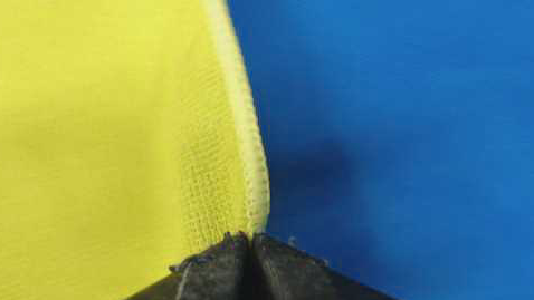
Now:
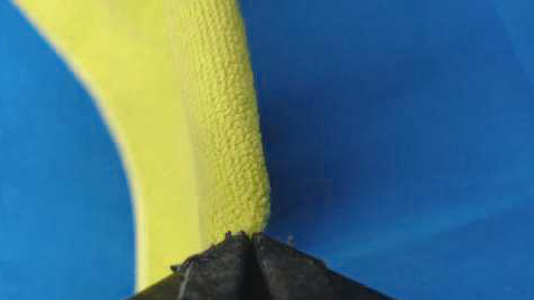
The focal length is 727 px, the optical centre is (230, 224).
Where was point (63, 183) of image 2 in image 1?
out of view
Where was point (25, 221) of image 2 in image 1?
out of view
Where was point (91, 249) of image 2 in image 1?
out of view
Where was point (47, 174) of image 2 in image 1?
out of view
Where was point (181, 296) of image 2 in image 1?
on the gripper
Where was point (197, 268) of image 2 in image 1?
on the gripper
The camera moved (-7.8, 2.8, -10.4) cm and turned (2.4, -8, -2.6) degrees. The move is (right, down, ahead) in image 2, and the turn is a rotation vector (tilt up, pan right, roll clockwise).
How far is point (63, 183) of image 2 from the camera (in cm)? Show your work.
Match in image 1: out of view, so can't triangulate
Estimated depth ≈ 34.6 cm
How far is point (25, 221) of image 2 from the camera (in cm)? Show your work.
Match in image 1: out of view, so can't triangulate
Estimated depth ≈ 34.4 cm
